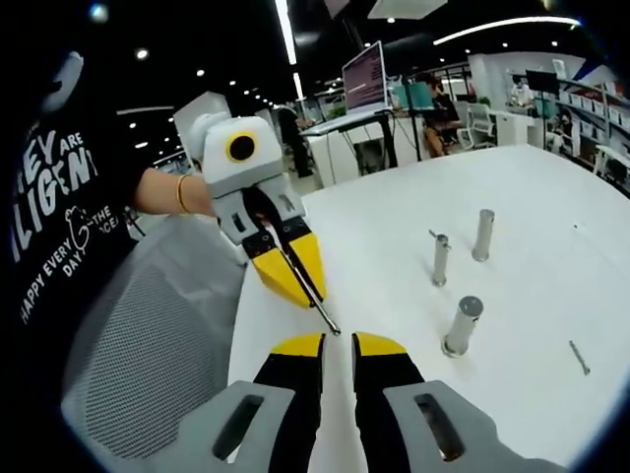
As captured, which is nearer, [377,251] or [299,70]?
[377,251]

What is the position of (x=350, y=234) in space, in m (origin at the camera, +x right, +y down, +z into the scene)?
(0.038, -0.011, 0.355)

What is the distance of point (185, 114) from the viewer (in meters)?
2.59

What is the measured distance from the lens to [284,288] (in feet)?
0.42

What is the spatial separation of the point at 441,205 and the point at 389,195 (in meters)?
0.12

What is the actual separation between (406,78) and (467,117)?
1.09m

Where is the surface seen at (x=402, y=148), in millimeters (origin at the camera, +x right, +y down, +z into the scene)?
(747, -935, 1881)

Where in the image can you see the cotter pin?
(320, 306)

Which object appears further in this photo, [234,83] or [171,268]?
[234,83]

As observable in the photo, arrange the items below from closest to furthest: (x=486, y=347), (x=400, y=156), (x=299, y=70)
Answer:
(x=486, y=347)
(x=400, y=156)
(x=299, y=70)

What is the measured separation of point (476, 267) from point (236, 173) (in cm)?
28.6

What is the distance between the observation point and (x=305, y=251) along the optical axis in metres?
0.14

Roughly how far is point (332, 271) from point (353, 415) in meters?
0.19

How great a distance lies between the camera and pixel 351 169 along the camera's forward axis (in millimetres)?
1925

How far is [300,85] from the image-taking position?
4.12 meters

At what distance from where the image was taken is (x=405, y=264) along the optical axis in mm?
259

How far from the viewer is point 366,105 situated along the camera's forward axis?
2.061ft

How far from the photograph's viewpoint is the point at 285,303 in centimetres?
26.3
